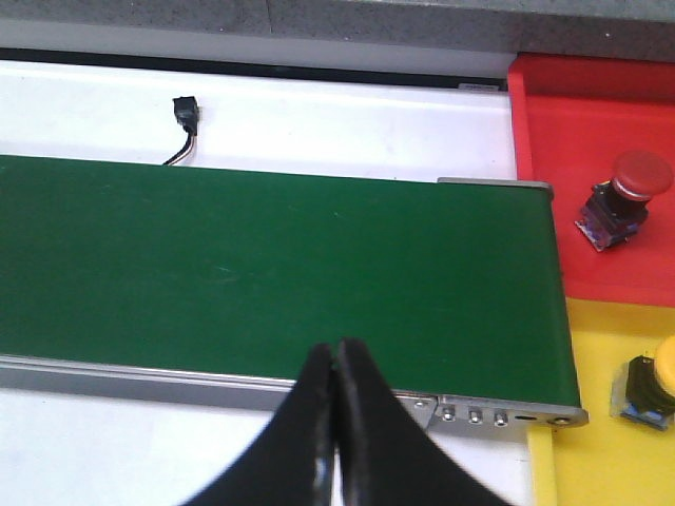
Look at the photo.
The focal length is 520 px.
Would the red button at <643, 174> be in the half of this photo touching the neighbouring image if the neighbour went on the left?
no

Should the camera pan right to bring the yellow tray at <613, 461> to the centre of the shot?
yes

